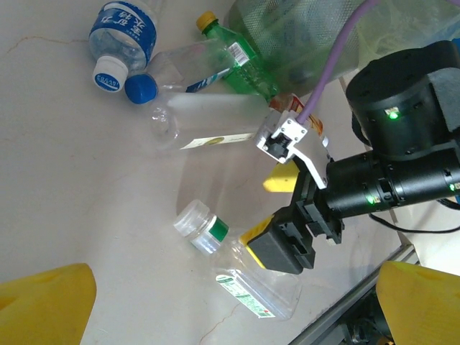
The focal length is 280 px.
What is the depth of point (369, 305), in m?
0.491
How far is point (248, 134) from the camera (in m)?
0.384
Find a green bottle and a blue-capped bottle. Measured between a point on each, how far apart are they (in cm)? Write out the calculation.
Green bottle: pixel (248, 77), depth ≈ 42.2 cm
Blue-capped bottle: pixel (123, 31), depth ≈ 28.0 cm
Offset across the image ≈ 13.3 cm
Depth offset = 42.2 − 28.0 = 14.2 cm
Total distance = √(offset across the image² + depth offset²) = √(13.3² + 14.2²) = 19.5 cm
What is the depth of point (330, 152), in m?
0.602
